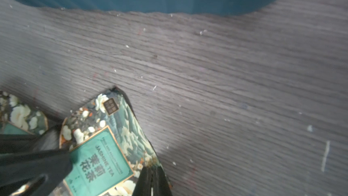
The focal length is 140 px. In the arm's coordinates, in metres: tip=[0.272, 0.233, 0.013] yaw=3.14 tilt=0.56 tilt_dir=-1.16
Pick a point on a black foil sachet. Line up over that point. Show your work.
Black foil sachet: at (97, 162)
Going straight down, the gripper lands at: (157, 172)
Offset right in the image ≈ -0.043 m
Offset up in the image ≈ 0.005 m
Image right, in the arm's axes = (cos(yaw), sin(yaw)) = (cos(3.14), sin(3.14)) = (-1.000, 0.002)
Image up, in the arm's axes = (-sin(yaw), cos(yaw)) = (-0.002, -1.000)
Move = offset right × image right + offset up × image up = -0.043 × (-1.000, 0.002) + 0.005 × (-0.002, -1.000) = (0.043, -0.005) m
New position = tip + move = (0.272, 0.233) + (0.043, -0.005) = (0.315, 0.228) m
Length of the move = √(0.043² + (-0.005)²) = 0.043 m
Already lined up (within 0.02 m)? 0.043 ≥ 0.02, so no
